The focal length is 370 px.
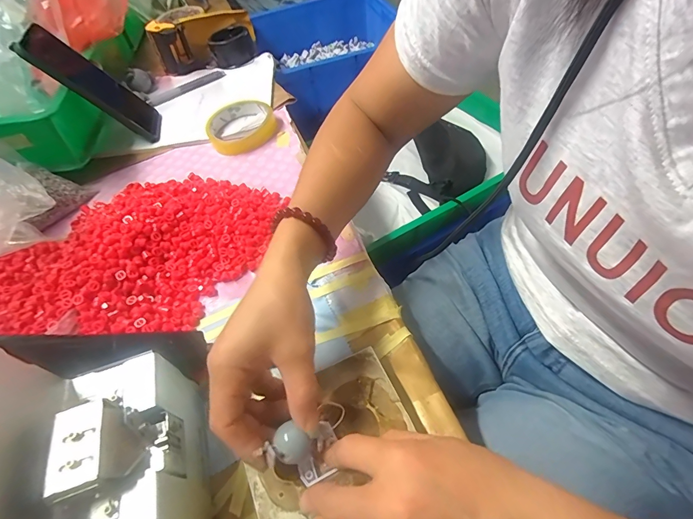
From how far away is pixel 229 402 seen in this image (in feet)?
0.722

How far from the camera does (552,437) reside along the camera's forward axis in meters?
0.306

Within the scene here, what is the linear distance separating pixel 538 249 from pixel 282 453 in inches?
9.93

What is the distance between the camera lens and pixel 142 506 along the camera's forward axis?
209 millimetres

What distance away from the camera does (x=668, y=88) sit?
0.151 metres

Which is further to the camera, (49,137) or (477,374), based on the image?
(49,137)

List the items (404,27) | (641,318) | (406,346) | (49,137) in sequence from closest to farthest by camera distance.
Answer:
(641,318)
(404,27)
(406,346)
(49,137)

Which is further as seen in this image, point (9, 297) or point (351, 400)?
point (9, 297)

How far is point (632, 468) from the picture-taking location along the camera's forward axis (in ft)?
0.935

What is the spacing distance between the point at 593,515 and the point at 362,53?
3.577ft

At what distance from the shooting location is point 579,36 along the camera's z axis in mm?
172

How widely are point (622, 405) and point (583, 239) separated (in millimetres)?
186

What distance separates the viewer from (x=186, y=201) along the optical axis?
1.413 ft

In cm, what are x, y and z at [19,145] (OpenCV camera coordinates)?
(-42.6, -14.9, 50.3)

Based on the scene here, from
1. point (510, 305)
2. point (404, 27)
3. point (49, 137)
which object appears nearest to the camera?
point (404, 27)

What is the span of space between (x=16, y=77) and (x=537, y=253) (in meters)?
0.678

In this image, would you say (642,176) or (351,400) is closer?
(642,176)

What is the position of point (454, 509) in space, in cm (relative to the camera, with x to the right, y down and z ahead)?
(5.1, 11.7, 17.5)

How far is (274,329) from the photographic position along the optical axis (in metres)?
0.228

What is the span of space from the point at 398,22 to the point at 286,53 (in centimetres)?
122.9

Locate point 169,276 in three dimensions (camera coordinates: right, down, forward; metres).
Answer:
(-0.181, 0.017, 0.391)

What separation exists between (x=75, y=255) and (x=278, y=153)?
256mm

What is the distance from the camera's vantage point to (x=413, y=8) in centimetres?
25.3
